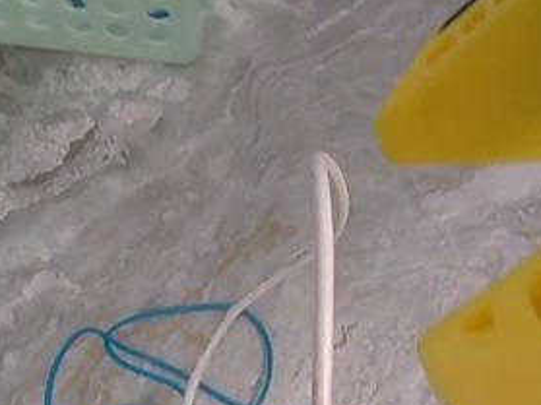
Query: Please give distance of the spot at pixel column 158, row 384 from the spot at pixel column 33, row 285. Measure in m. Format: JSON
Result: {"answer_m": 0.056}
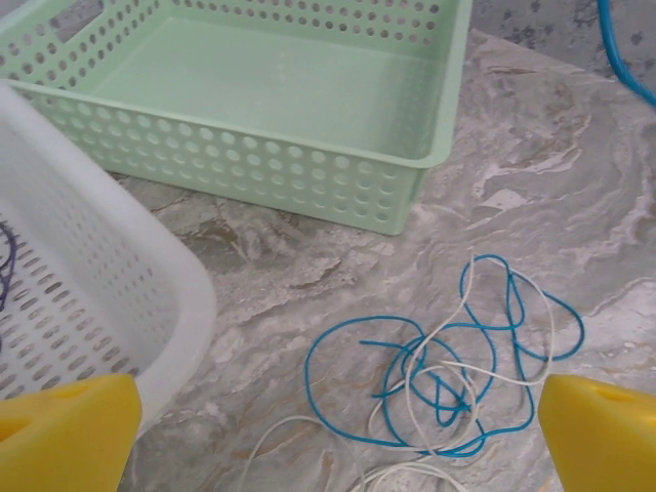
Query: Please give distance of the spot at pixel column 581, row 388 from the spot at pixel column 142, row 443. Measure in m. Format: JSON
Result: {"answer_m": 0.216}
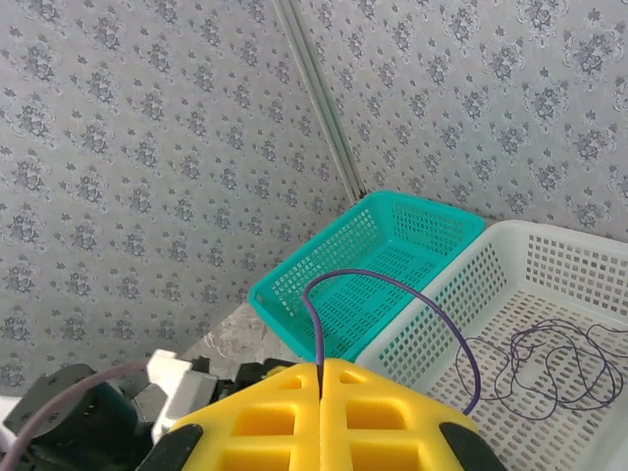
Query: Please give distance of the spot at pixel column 416, row 413 from the spot at pixel column 99, row 146. Measure in m. Format: JSON
Result: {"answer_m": 0.731}
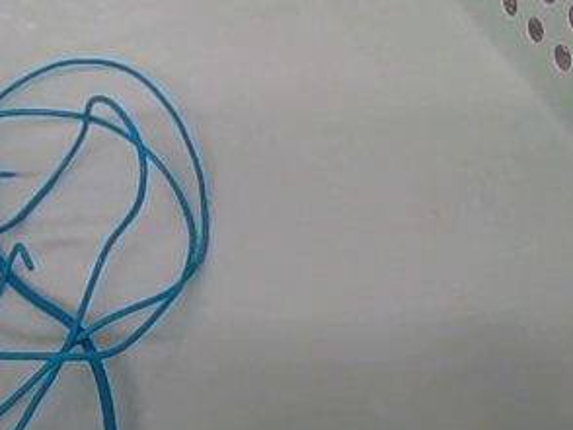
Query: Please give distance of the spot at pixel column 521, row 181 from the spot at pixel column 443, row 150. Measure in m. Format: JSON
Result: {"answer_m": 0.026}
